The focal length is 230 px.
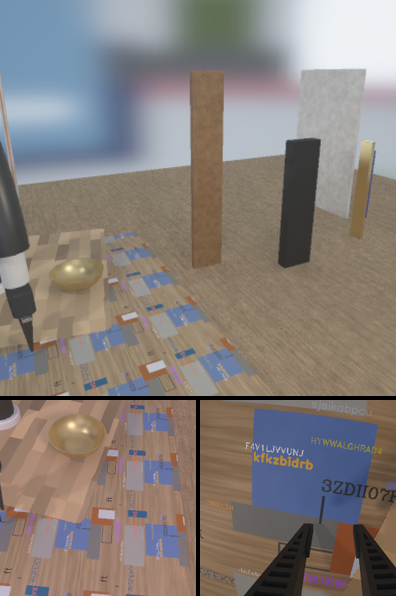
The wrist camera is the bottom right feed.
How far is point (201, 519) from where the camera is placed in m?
0.162

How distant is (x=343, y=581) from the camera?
158 mm

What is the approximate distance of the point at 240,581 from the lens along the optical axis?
18.3 centimetres

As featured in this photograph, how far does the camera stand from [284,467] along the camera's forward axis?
129 mm

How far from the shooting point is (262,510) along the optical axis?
0.146 metres

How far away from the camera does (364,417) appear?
0.107m
